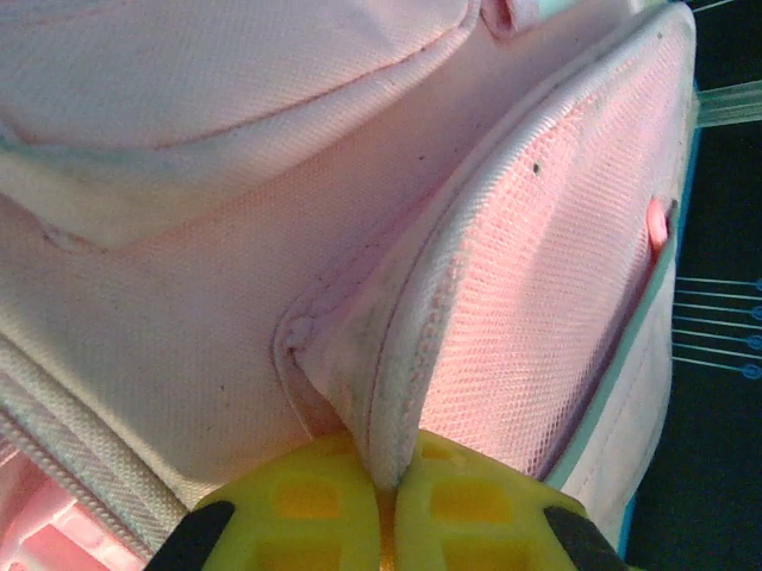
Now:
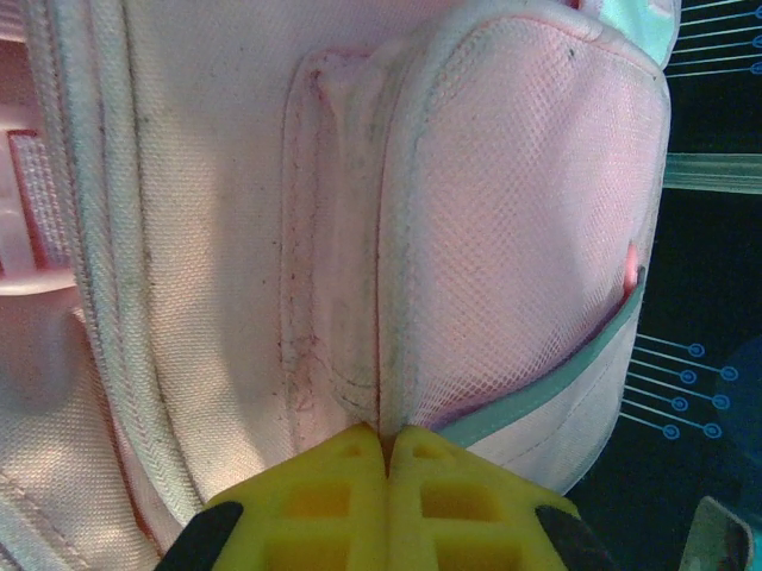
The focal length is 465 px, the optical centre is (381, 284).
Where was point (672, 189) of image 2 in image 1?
[711, 127]
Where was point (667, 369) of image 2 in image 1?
[735, 309]
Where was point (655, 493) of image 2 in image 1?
[742, 435]
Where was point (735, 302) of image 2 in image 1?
out of view
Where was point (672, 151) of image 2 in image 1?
[704, 89]
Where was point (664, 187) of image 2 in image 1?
[702, 127]
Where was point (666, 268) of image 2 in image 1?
[717, 208]
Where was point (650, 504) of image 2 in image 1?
[739, 448]
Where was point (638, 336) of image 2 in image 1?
[698, 280]
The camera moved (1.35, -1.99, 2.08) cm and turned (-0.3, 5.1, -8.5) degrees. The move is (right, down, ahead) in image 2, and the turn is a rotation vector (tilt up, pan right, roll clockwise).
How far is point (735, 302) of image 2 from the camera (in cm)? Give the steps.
Same point in image 1: out of view, so can't triangulate
Depth ≈ 58.9 cm
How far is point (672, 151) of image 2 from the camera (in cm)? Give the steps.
Same point in image 1: (704, 89)
Lens distortion: small
Corrected for the turn = (704, 89) rotated by (0.3, -5.1, 8.5) degrees = (670, 142)
Shift in y = 142 - 151 = -9 px, too small to triangulate
Depth ≈ 66.5 cm
